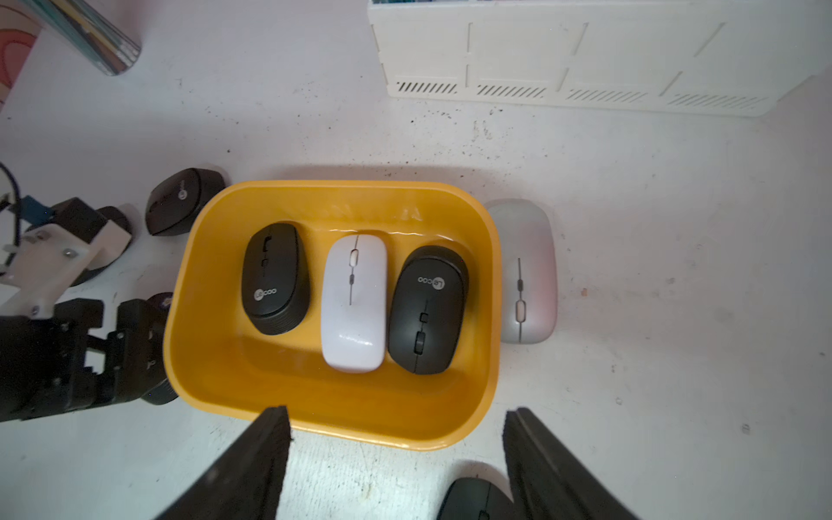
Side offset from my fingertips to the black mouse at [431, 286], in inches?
0.8 inches to the right
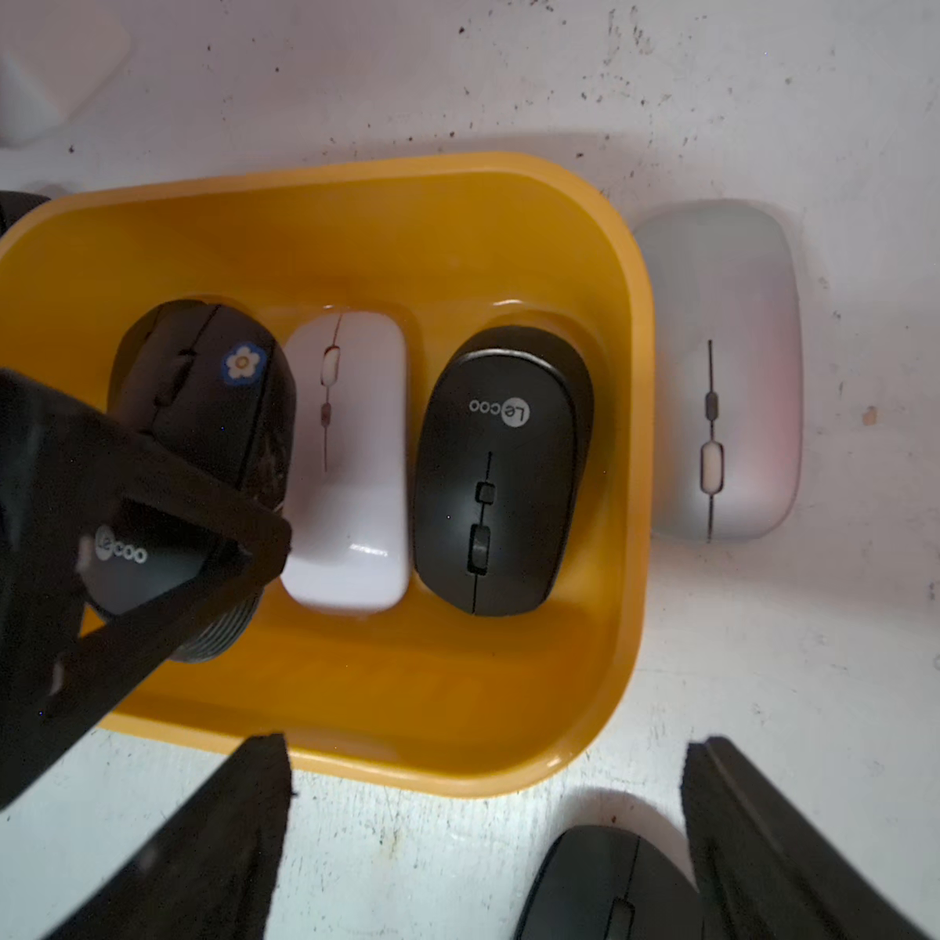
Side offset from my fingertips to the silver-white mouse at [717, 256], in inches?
3.0 inches to the right
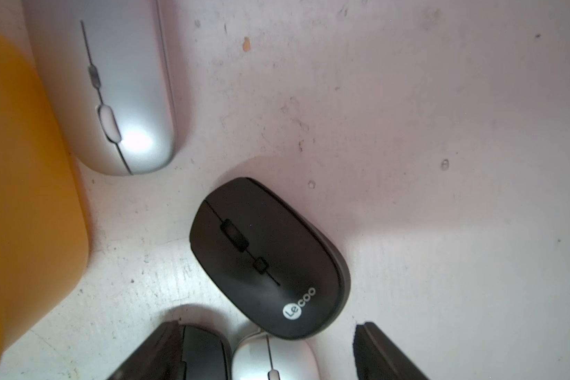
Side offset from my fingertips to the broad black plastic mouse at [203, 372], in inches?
1.7 inches to the left
